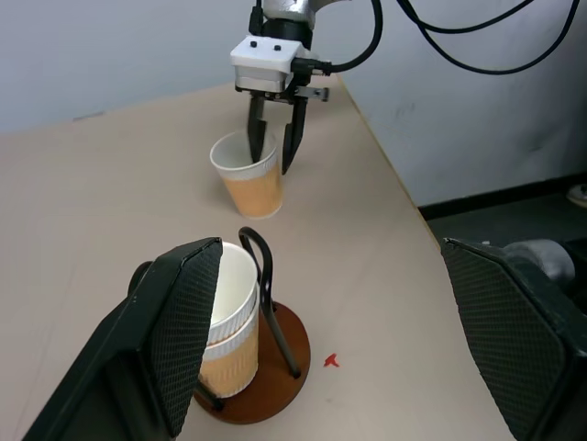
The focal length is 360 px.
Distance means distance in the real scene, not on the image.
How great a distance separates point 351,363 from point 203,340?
0.23 meters

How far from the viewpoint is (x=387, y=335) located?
0.991ft

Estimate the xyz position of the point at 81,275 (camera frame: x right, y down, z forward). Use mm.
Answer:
(-239, 60, 401)

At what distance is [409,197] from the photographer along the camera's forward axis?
1.324ft

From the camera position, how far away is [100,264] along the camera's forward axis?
0.41 meters

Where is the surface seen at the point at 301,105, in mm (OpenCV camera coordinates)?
(8, -115, 355)

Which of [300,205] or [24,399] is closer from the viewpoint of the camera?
[24,399]

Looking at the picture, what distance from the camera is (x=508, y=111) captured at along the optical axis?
94.1 cm

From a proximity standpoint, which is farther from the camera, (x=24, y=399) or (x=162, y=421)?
(x=24, y=399)

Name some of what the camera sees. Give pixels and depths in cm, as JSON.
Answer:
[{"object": "lone paper cup", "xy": [249, 175], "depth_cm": 36.5}, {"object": "paper cups", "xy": [229, 322], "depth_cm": 20.3}]

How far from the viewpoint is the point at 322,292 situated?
1.117 feet

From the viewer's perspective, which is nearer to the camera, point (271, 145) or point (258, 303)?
point (258, 303)

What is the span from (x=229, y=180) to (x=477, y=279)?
1.037 ft

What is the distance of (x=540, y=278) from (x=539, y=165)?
4.114 ft

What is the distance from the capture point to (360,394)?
0.27m

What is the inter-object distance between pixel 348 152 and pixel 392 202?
106 millimetres

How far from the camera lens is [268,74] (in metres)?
0.30

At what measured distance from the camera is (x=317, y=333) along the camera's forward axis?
12.32 inches
